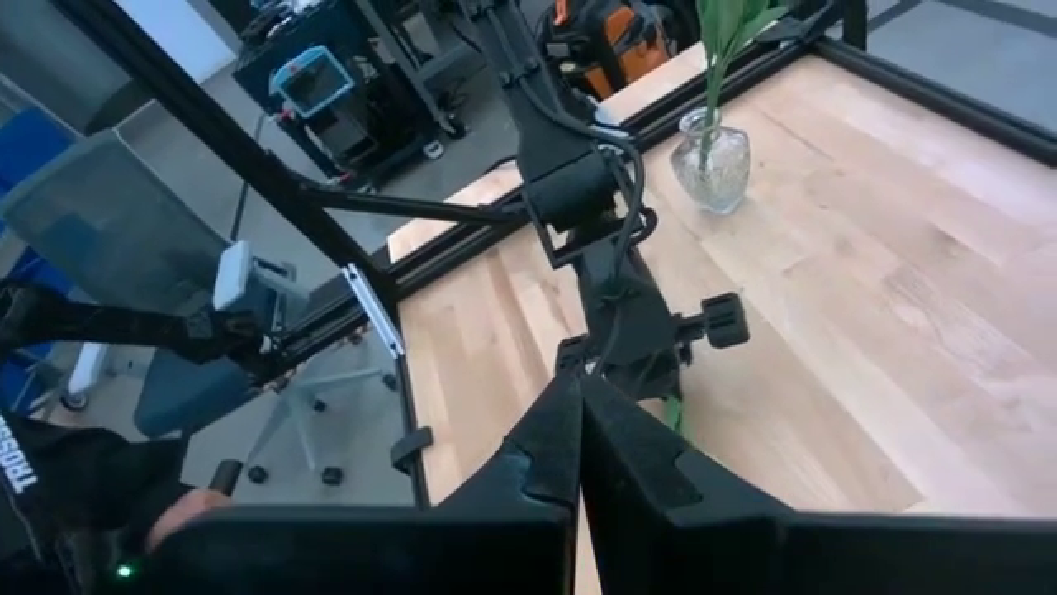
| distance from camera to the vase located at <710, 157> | 0.608m. |
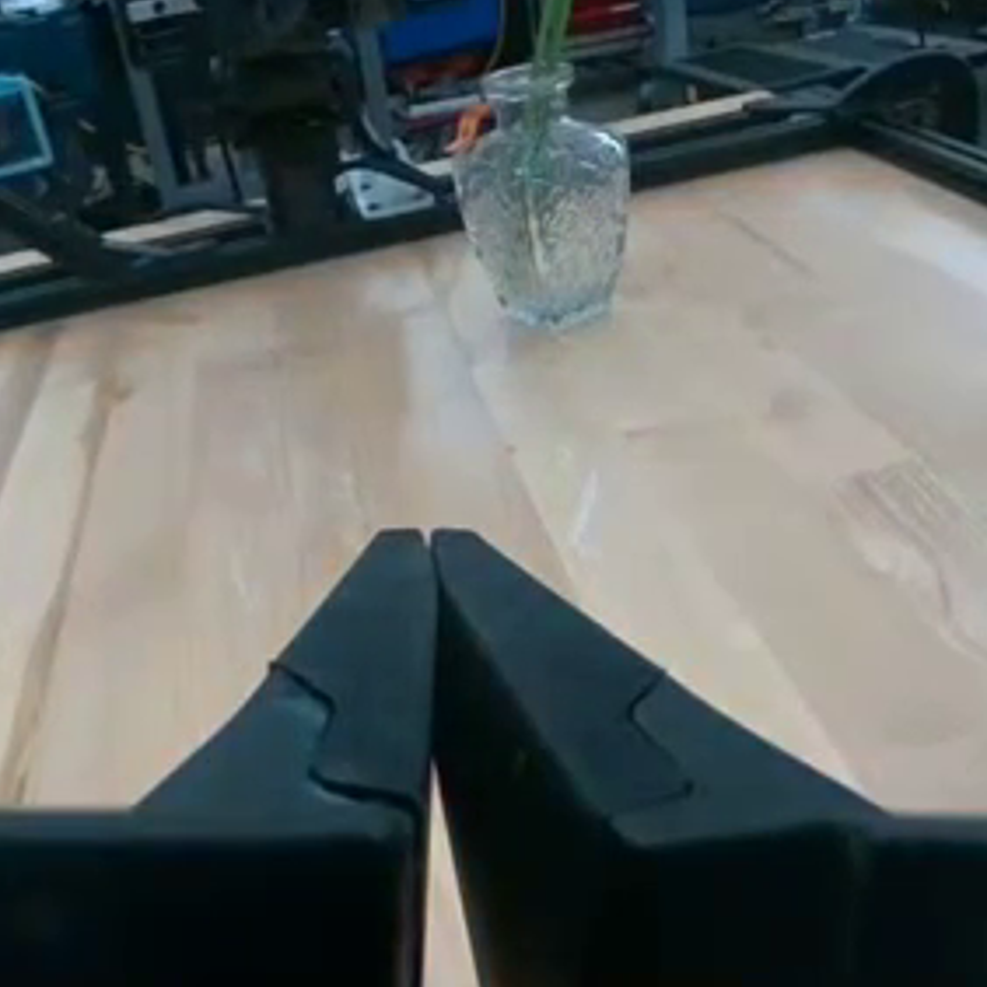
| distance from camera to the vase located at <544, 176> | 0.556m. |
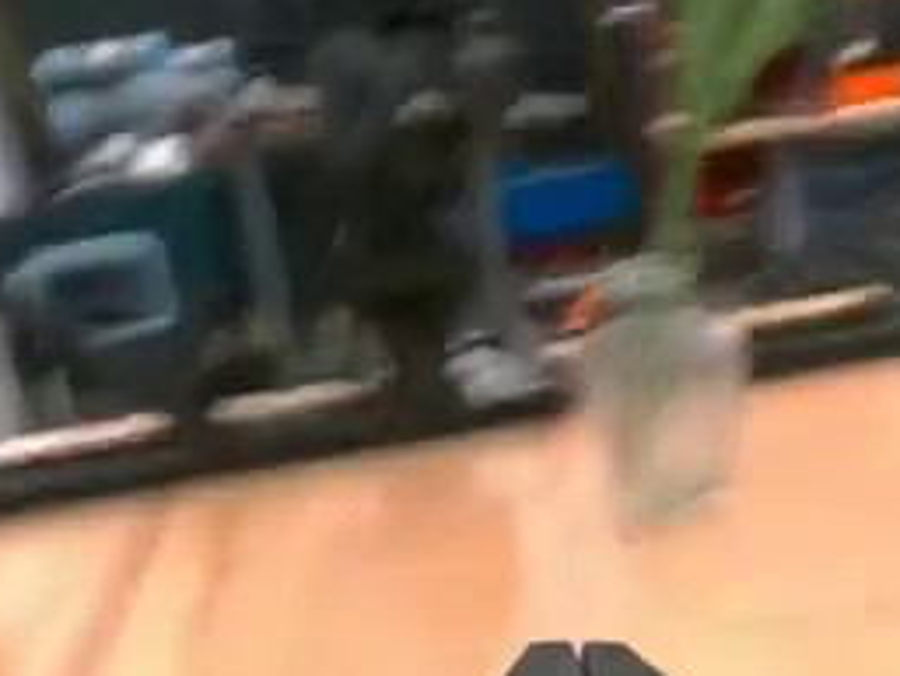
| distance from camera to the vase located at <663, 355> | 0.568m. |
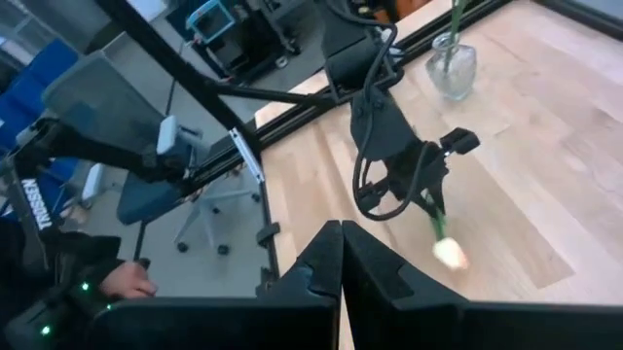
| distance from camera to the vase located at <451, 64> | 0.579m. |
